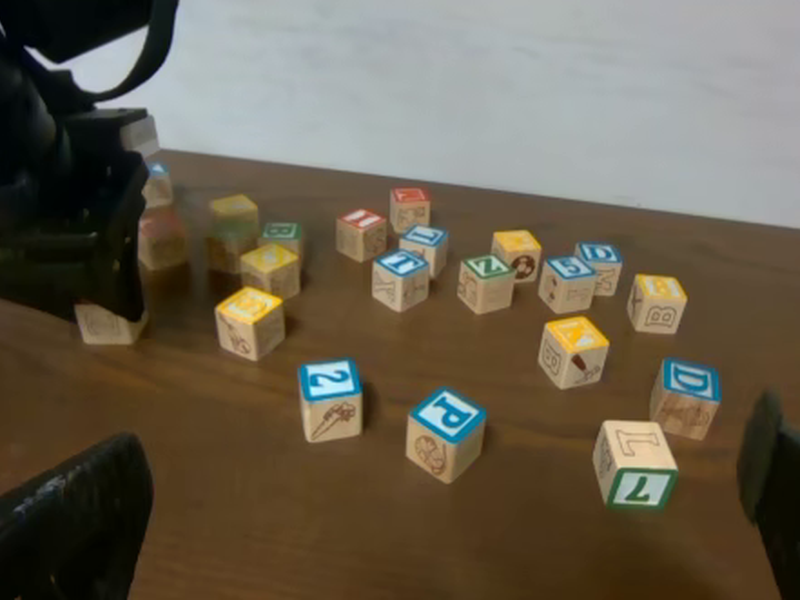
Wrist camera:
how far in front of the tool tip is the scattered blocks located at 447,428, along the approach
15.8 centimetres more.

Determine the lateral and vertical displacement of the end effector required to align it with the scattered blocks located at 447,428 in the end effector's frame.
Go 0.2 centimetres to the right and 11.9 centimetres down.

